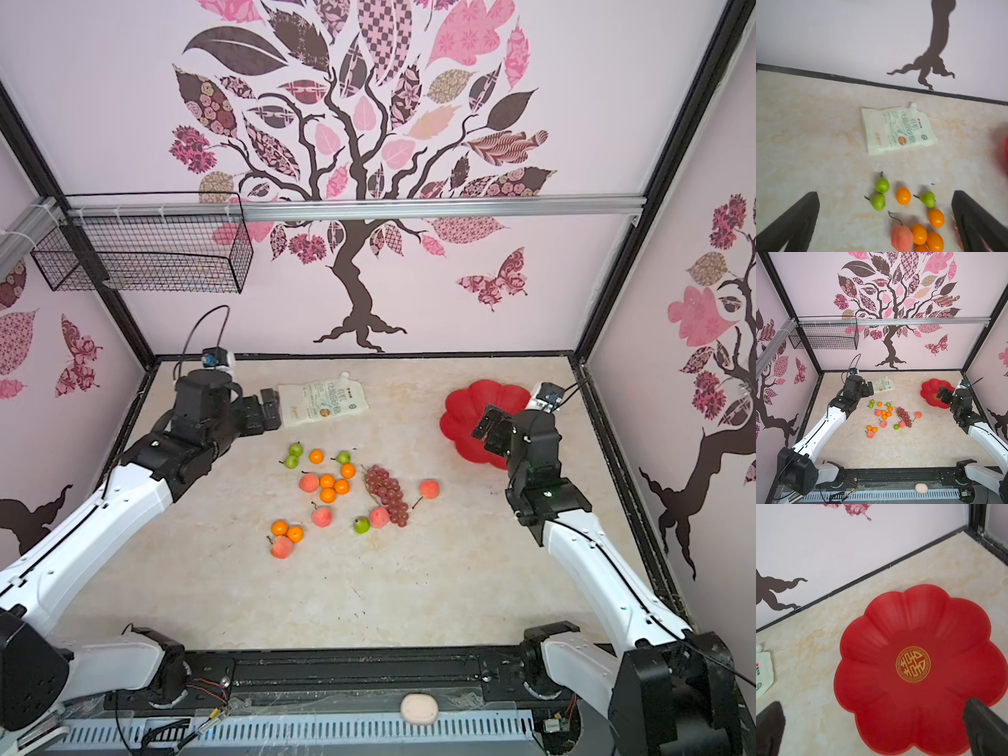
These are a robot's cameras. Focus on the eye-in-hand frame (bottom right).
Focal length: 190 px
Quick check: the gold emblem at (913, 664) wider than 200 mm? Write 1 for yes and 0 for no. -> 0
